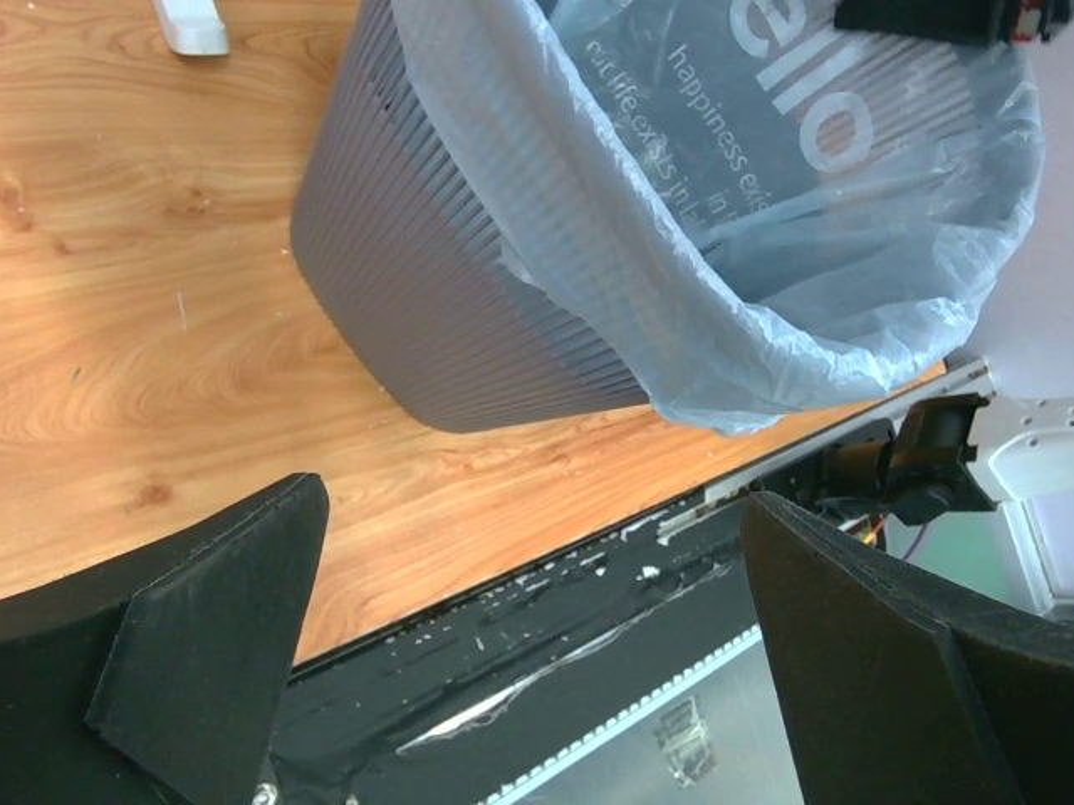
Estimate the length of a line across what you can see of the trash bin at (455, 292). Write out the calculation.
Real size ≈ 35.0 cm
Opposite edges: (294, 217), (1031, 217)
Size in the image = 1031 − 294 = 737 px
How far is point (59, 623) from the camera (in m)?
0.072
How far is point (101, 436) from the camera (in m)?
0.380
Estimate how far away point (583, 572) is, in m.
0.515
